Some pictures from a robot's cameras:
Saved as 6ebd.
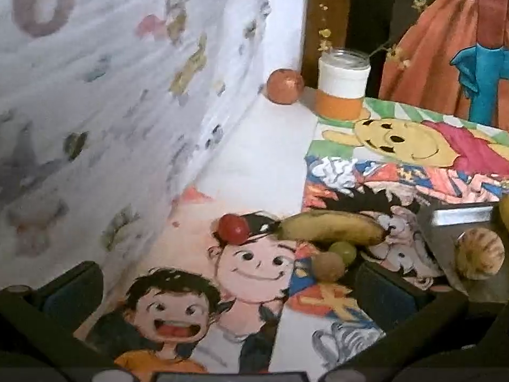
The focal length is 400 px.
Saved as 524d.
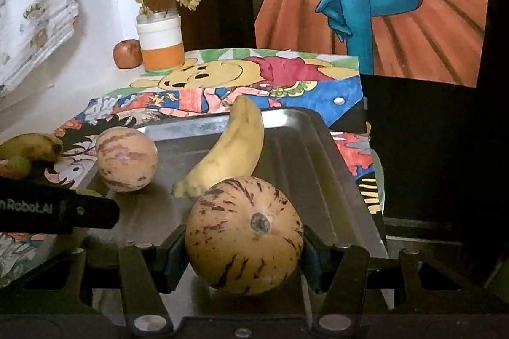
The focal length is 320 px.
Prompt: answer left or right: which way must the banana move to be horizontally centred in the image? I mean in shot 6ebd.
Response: left

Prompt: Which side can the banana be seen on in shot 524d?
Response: left

